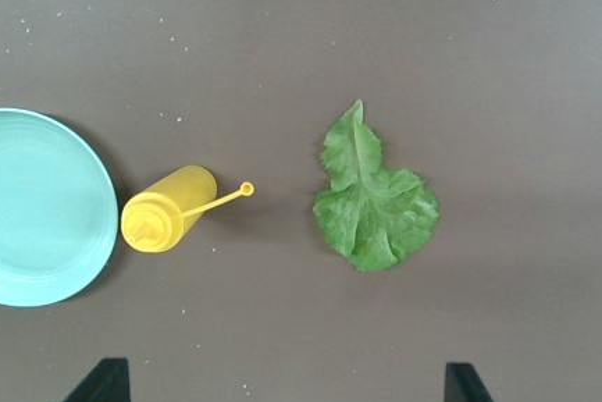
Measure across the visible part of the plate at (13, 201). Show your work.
Physical size ≈ 19.7 cm
Edges: (14, 109), (14, 305)
Apparent size = 305 − 109 = 196 px
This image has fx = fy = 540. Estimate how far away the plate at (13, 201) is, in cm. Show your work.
Depth = focal length × physical size / apparent size = 540 × 19.7 / 196 = 54.3 cm
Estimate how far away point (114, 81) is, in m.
0.522
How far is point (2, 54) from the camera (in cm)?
51.6
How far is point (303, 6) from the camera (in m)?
0.513
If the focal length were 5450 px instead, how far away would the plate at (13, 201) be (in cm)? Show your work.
Depth = focal length × physical size / apparent size = 5450 × 19.7 / 196 = 547.8 cm
